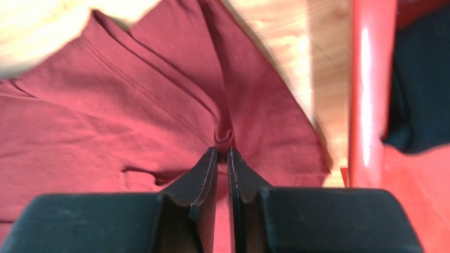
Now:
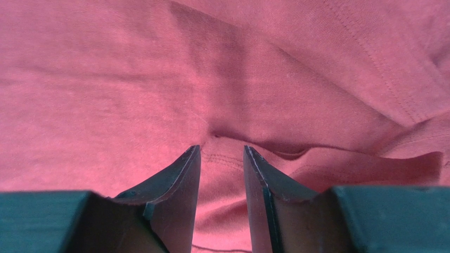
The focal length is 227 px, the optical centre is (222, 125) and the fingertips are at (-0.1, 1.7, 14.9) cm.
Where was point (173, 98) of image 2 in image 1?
[97, 150]
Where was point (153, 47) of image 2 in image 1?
[76, 123]
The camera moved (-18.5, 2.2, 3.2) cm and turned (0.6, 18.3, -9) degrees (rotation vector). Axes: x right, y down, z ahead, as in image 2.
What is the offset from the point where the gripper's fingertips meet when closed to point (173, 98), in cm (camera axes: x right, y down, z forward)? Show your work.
In image 1: (97, 150)
Lens distortion: small
Corrected for the turn = (97, 150) rotated by (-0.6, -18.3, 9) degrees = (-26, 128)
Shift in x = -26 - 173 = -199 px
Pixels from centre = -26 - 222 = -248 px
Depth = (focal length * move right - pixels from centre * move ahead) / shift = (227 * (-18.5) - (-248) * 3.2) / (-199) = (-4199.5 - (-793.6)) / (-199) = -3405.9 / (-199) = 17.1 cm
Right of the camera = (x - centre x) * depth / focal length = (173 - 222) * 17.1 / 227 = -3.7 cm
Down from the camera = (y - centre y) * depth / focal length = (98 - 125) * 17.1 / 227 = -2.0 cm
From the fingertips = (right, down, depth) - fingertips = (-3.7, -2.0, 17.1) - (-0.1, 1.7, 14.9) = (-3.6, -3.7, 2.2) cm
Between the fingers? no
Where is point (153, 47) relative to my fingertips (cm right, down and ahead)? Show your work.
In image 1: (76, 123)
Lens distortion: small
Corrected for the turn = (76, 123) rotated by (-0.6, -18.3, 9) degrees = (-55, 88)
Shift in x = -55 - 153 = -208 px
Pixels from centre = -55 - 222 = -277 px
Depth = (focal length * move right - pixels from centre * move ahead) / shift = (227 * (-18.5) - (-277) * 3.2) / (-208) = (-4199.5 - (-886.4)) / (-208) = -3313.1 / (-208) = 15.9 cm
Right of the camera = (x - centre x) * depth / focal length = (153 - 222) * 15.9 / 227 = -4.8 cm
Down from the camera = (y - centre y) * depth / focal length = (47 - 125) * 15.9 / 227 = -5.5 cm
From the fingertips = (right, down, depth) - fingertips = (-4.8, -5.5, 15.9) - (-0.1, 1.7, 14.9) = (-4.7, -7.2, 1.0) cm
Between the fingers? no
